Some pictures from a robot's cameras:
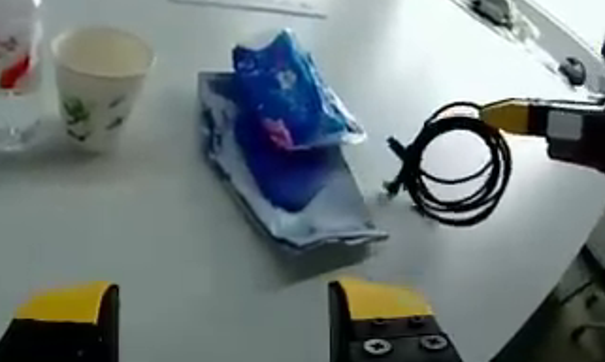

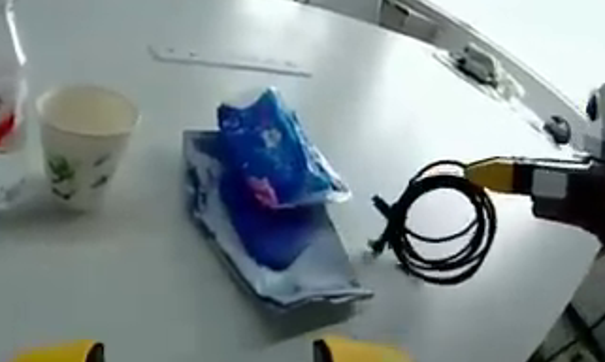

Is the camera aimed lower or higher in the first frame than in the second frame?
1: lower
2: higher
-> 1
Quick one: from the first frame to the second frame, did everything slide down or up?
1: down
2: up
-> 1
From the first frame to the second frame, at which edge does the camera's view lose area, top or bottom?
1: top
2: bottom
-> 2
